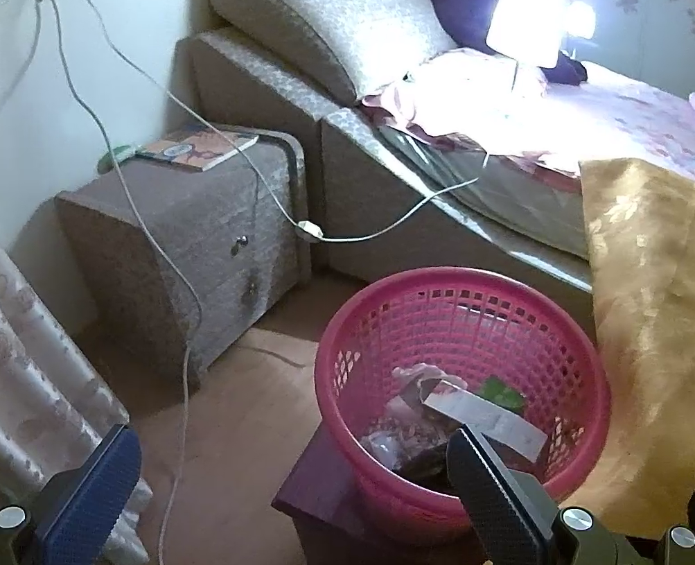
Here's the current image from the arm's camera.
the pink plastic basket at (459, 301) observed depth = 360 mm
real distance the grey nightstand at (188, 232) to the pink plastic basket at (459, 301) = 559 mm
the book at (199, 149) distance from lens = 904 mm
the low dark purple box at (327, 502) z-depth = 377 mm
